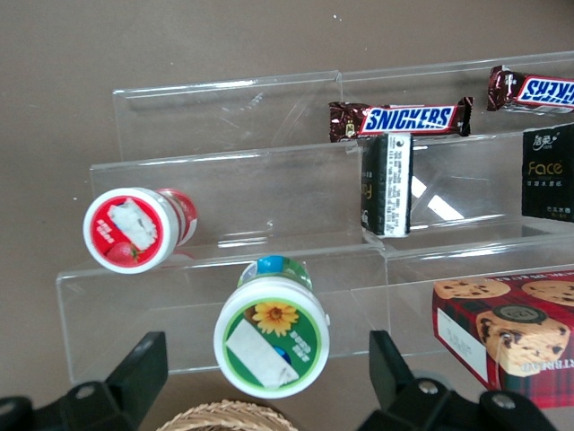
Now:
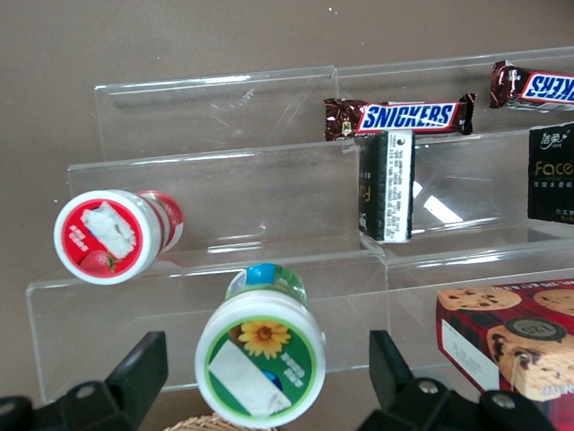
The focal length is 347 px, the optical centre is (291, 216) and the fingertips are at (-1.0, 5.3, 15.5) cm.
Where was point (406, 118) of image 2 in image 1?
[407, 121]
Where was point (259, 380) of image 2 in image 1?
[271, 355]
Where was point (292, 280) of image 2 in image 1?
[299, 270]
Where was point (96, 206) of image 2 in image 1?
[121, 202]
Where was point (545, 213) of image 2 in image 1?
[537, 210]
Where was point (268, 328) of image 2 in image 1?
[278, 309]
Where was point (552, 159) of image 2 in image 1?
[543, 159]
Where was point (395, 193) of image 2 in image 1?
[395, 191]
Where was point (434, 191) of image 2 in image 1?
[434, 190]
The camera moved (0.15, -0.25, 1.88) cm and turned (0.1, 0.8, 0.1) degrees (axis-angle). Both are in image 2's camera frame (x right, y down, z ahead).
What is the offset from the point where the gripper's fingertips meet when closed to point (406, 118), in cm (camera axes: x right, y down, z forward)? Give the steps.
Match in image 1: (407, 121)
Lens distortion: small
Corrected for the turn = (407, 121) rotated by (-0.1, -0.8, -0.1) degrees = (401, 122)
Parallax in x = 401 - 406 = -5 px, too small to triangulate
Depth by eye ≈ 31.8 cm
Right of the camera ≈ 10.7 cm
Down from the camera ≈ -9.0 cm
From the fingertips = (right, down, depth) - fingertips = (10.7, -9.0, 31.8) - (-1.0, 5.3, 15.5) = (11.7, -14.3, 16.3) cm
Between the fingers? no
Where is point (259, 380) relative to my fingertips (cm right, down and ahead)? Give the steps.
Match in image 1: (271, 355)
Lens distortion: small
Corrected for the turn = (271, 355) rotated by (-0.1, -0.8, -0.1) degrees = (266, 356)
Parallax in y = 356 - 380 = -24 px
Pixels from centre = 356 - 216 = 140 px
Depth = (focal length × move down - pixels from centre × move ahead) / parallax = (347 × (-0.25) - 140 × 1.88) / (-24) = (-86.75 - 263.2) / (-24) = -349.95 / (-24) = 14.6 cm
Right of the camera = (x - centre x) × depth / focal length = (259 - 291) × 14.6 / 347 = -1.3 cm
Down from the camera = (y - centre y) × depth / focal length = (380 - 216) × 14.6 / 347 = 6.9 cm
From the fingertips = (right, down, depth) - fingertips = (-1.3, 6.9, 14.6) - (-1.0, 5.3, 15.5) = (-0.3, 1.6, -0.9) cm
Between the fingers? maybe
